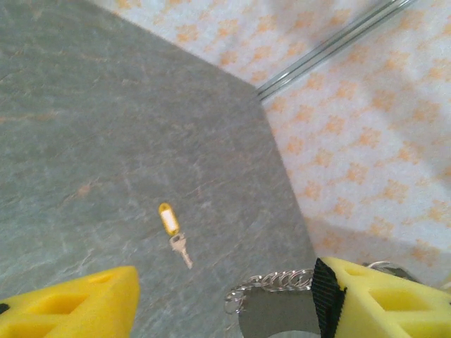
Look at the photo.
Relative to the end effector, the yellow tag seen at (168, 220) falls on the left.
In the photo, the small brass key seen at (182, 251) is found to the left of the gripper.
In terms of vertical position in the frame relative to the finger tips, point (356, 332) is further down.
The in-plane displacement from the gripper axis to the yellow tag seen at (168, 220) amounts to 3.3 in to the left and 6.6 in down.
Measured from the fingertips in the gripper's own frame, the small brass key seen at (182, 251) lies 2.5 in to the left, 8.1 in down and 9.3 in forward.
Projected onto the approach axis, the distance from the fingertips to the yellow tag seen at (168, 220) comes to 10.1 in.
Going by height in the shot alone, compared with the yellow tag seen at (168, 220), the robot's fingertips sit lower.
